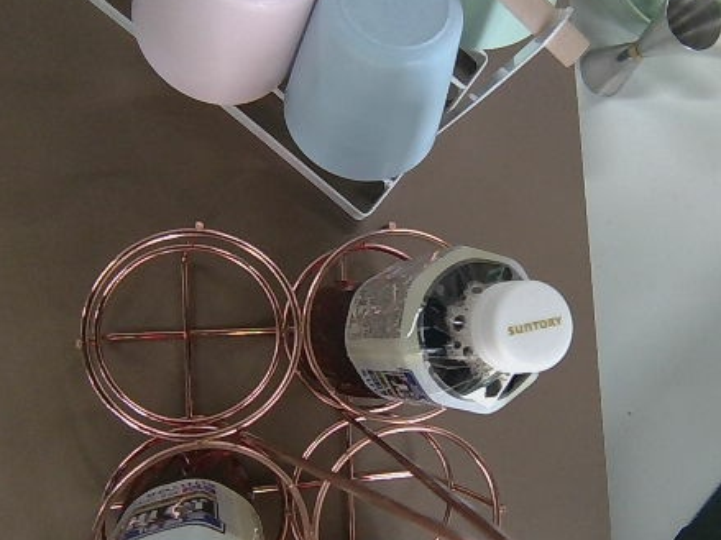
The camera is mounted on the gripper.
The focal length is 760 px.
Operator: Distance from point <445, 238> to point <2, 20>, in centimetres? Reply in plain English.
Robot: Approximately 26.7 cm.
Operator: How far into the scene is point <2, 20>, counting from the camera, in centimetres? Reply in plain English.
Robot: Somewhere near 41.5 cm.
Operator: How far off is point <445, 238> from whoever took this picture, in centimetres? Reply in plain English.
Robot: Roughly 46.4 cm from the viewpoint.
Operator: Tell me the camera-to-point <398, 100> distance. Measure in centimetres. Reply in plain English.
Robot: Around 31.7 cm.
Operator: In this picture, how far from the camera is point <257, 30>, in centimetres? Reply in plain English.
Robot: Maybe 30.5 cm.
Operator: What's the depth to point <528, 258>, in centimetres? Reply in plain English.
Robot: I'd estimate 47.6 cm.
